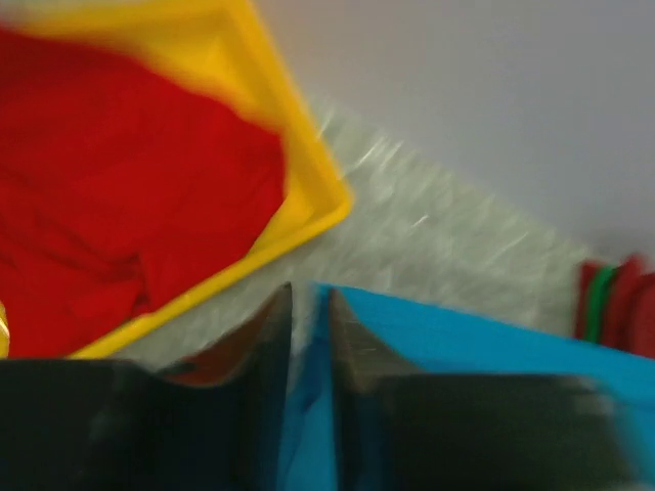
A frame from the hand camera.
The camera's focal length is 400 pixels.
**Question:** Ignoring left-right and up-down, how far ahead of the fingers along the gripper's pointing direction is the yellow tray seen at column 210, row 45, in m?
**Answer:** about 0.340 m

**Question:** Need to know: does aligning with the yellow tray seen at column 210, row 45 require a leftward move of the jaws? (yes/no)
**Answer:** yes

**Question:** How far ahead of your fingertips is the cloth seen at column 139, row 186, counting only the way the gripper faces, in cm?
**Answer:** about 17.6 cm

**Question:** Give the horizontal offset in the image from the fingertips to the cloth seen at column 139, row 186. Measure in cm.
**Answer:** 15.7 cm to the left

